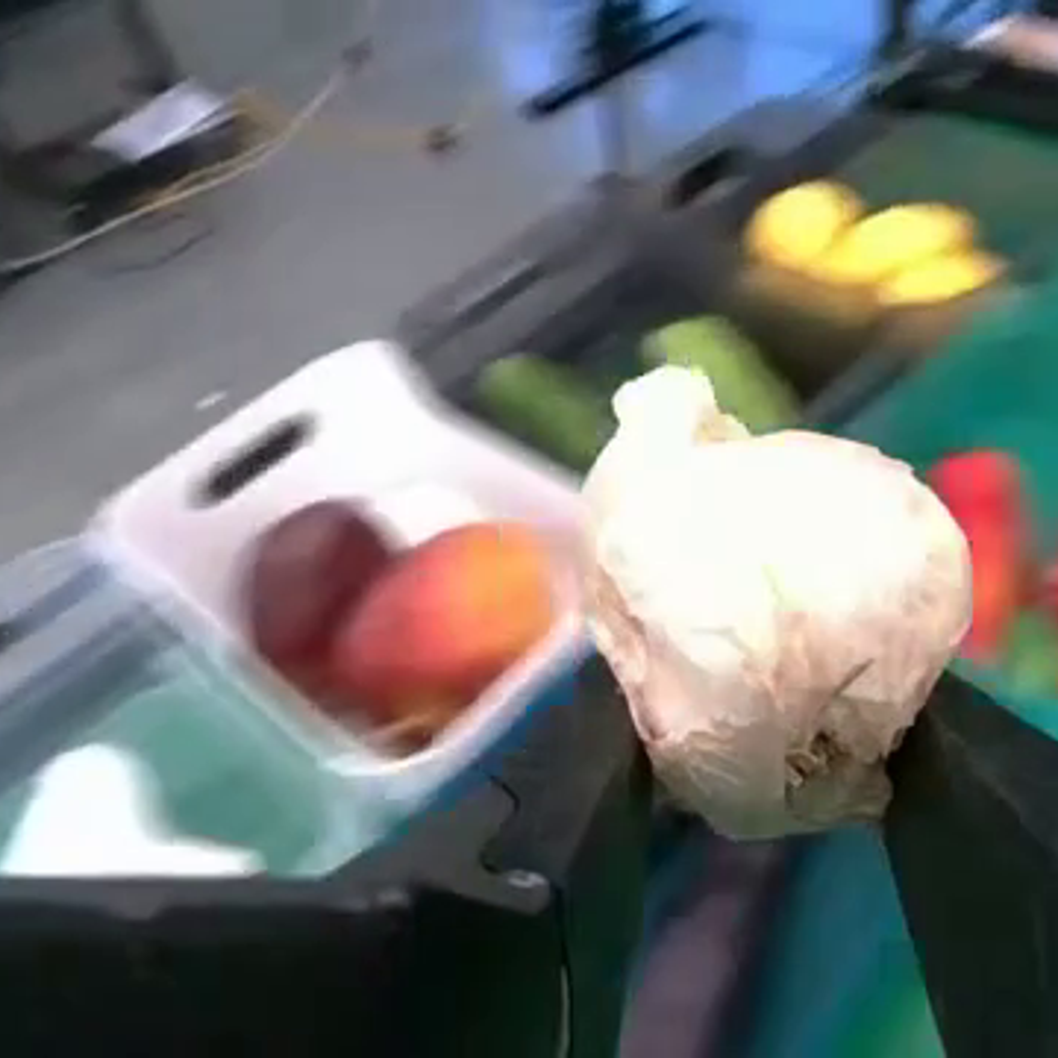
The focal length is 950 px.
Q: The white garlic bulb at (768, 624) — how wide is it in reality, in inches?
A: 1.5 inches
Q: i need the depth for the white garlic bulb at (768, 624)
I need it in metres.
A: 0.084 metres
